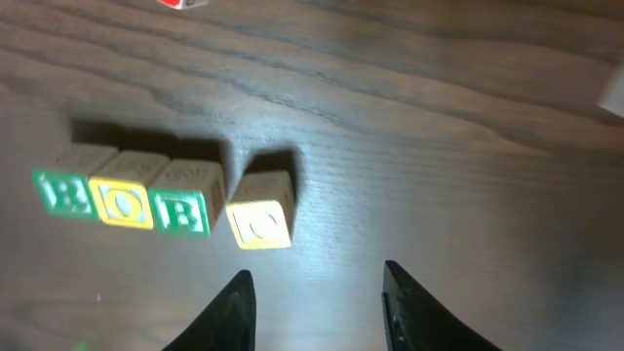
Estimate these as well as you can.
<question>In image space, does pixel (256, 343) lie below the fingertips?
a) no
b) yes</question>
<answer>b</answer>
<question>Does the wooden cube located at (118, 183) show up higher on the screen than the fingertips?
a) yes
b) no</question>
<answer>a</answer>
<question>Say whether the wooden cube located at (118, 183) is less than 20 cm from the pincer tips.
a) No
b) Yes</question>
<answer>b</answer>
